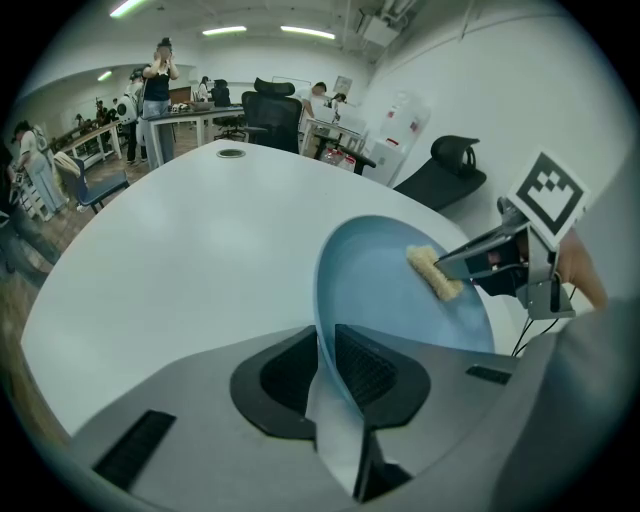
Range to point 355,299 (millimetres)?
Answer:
roughly 137 millimetres
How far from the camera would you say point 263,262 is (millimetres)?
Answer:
roughly 139 millimetres
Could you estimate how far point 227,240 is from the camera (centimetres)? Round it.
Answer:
roughly 14 centimetres
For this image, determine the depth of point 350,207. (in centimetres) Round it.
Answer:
roughly 26 centimetres
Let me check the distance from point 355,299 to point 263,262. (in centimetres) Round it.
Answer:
roughly 9 centimetres
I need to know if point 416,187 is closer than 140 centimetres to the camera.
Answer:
yes
